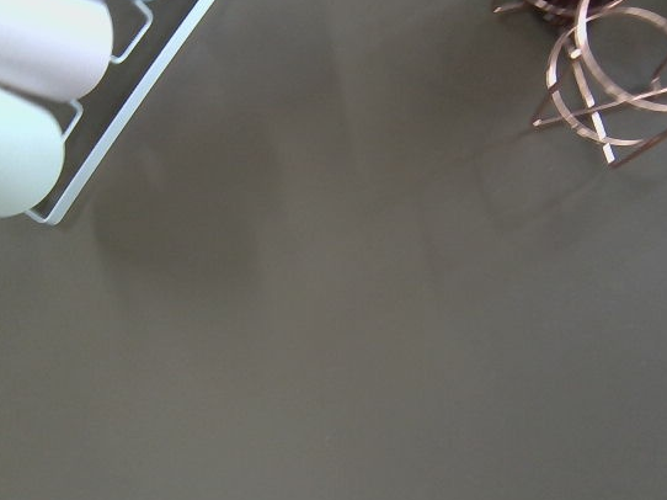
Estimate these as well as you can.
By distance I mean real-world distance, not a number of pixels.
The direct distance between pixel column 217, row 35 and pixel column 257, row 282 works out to 20 centimetres.
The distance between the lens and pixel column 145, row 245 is 43 centimetres.
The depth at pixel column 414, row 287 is 41 centimetres.
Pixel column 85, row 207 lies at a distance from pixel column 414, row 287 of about 25 centimetres.
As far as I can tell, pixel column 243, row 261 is 42 centimetres from the camera.
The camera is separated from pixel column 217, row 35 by 45 centimetres.
